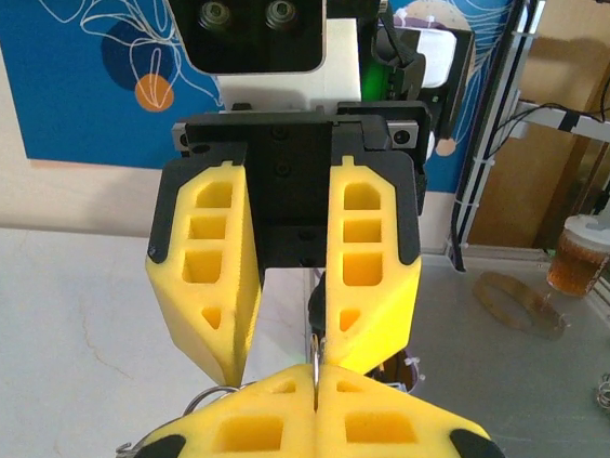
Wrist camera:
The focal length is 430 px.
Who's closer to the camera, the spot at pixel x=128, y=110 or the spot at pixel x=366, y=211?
the spot at pixel x=366, y=211
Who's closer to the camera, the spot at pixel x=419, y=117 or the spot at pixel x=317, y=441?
the spot at pixel x=317, y=441
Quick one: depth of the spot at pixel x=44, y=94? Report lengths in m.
roughly 0.694 m
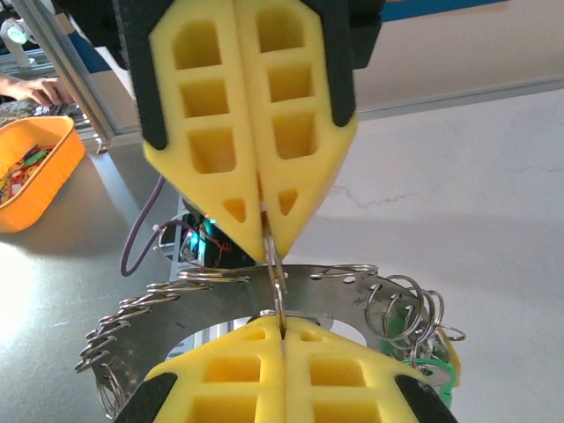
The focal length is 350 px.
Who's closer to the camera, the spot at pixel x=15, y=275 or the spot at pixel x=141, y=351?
the spot at pixel x=141, y=351
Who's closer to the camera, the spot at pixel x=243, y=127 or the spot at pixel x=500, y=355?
the spot at pixel x=243, y=127
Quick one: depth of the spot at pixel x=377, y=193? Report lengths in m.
roughly 0.525 m
